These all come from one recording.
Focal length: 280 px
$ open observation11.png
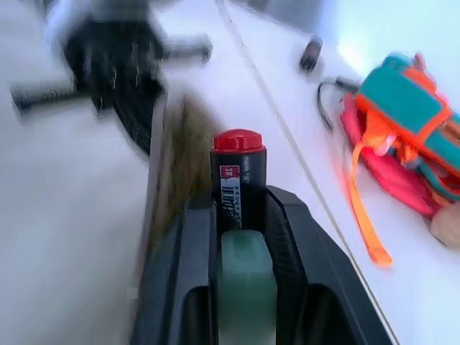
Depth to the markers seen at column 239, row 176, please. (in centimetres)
Roughly 8.9 cm.
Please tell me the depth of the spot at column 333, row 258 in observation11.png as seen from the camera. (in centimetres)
The camera is 6.3 cm from the spot at column 333, row 258 in observation11.png.
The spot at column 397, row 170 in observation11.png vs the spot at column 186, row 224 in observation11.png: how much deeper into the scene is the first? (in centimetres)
Just about 35.6 cm.
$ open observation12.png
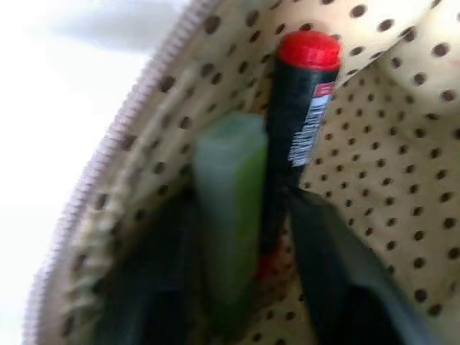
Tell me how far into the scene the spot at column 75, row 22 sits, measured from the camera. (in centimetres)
Somewhere near 10.5 cm.
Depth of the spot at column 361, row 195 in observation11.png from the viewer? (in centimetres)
Roughly 37.6 cm.
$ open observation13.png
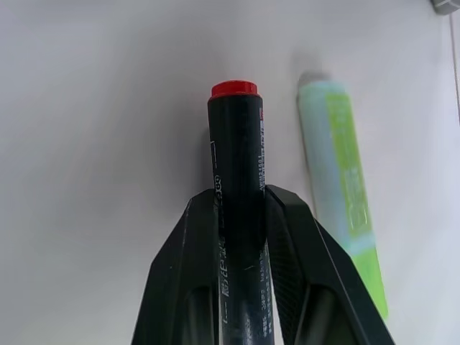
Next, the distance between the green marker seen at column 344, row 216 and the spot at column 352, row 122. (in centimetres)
roughly 5.0 cm
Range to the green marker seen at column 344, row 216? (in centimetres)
I'd estimate 14.2 cm.
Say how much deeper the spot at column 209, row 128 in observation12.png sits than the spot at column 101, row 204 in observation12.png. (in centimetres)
That's about 2.0 cm.
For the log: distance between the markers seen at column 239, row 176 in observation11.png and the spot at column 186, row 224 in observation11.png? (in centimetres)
Close to 2.5 cm.
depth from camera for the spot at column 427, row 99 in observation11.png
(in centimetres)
Maybe 38.6 cm.
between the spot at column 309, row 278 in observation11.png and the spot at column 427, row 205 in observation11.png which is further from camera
The more distant is the spot at column 427, row 205 in observation11.png.
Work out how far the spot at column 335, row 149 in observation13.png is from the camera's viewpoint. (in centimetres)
Close to 14.2 cm.
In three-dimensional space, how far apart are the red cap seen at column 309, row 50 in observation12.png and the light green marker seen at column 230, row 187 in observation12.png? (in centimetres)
Somewhere around 4.3 cm.
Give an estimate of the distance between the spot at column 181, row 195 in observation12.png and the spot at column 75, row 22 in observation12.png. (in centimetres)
Around 8.0 cm, point to point.
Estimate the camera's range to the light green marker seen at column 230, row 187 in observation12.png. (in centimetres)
8.4 cm.
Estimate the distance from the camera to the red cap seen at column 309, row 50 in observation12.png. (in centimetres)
About 7.5 cm.
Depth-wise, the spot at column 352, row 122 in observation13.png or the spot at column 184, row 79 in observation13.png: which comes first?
The spot at column 184, row 79 in observation13.png, by the look of it.
